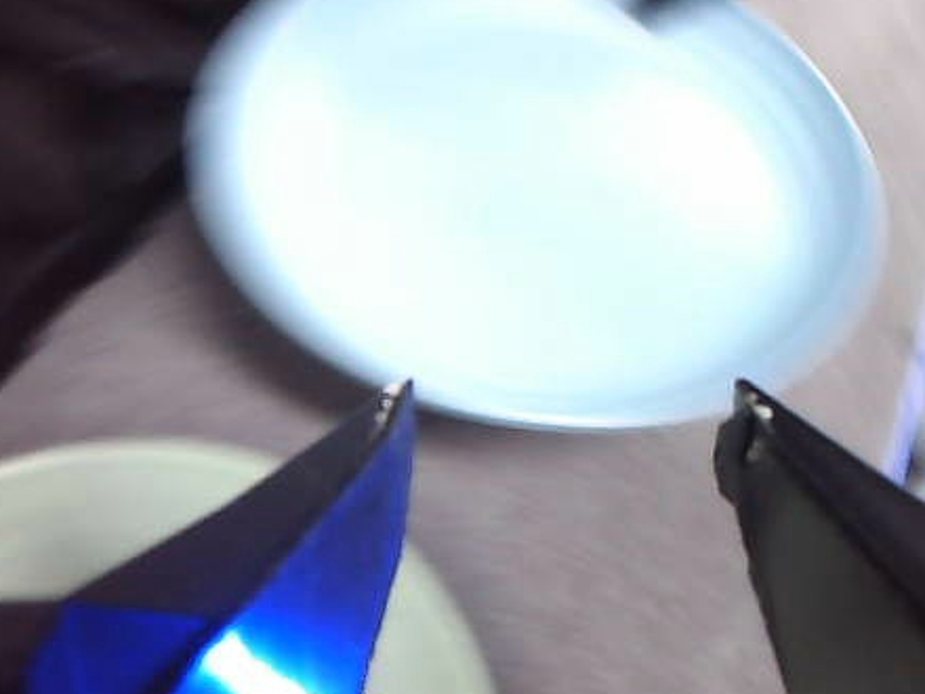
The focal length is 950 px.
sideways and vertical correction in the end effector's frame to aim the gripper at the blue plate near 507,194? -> left: 0.026 meters, then down: 0.046 meters
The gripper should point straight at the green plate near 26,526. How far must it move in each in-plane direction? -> left: 0.153 meters, then down: 0.102 meters
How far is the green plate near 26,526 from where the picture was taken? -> roughly 0.266 meters
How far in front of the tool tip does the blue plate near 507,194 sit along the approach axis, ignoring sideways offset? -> roughly 0.237 meters
